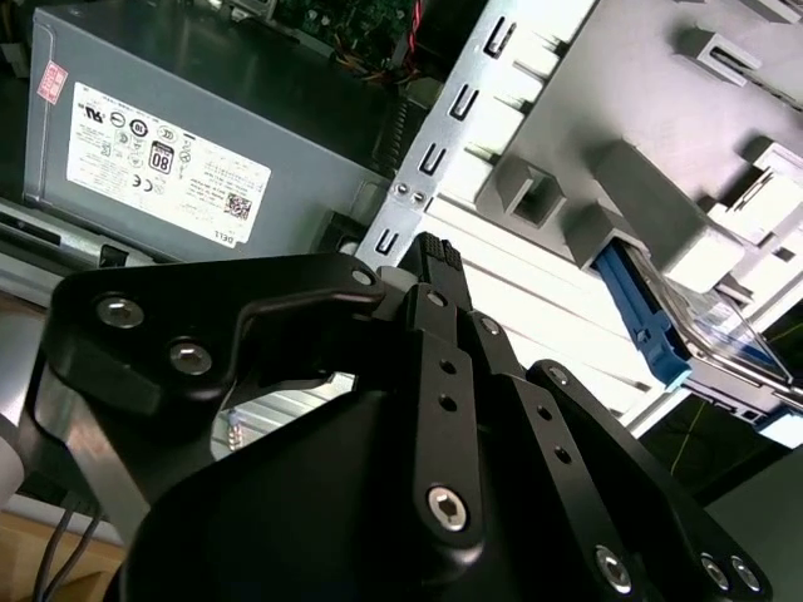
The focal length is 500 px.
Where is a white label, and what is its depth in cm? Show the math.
Location: (129, 156)
Endpoints: (70, 130), (257, 209)
Size in pixels = √((257 − 70)² + (209 − 130)²) = 203 px
True size ≈ 7.8 cm
Depth = focal length × true size ÷ size in pixels = 500 × 7.8 ÷ 203 = 19.2 cm
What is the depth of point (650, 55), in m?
0.305
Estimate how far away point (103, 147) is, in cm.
19.7
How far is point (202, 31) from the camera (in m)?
0.234
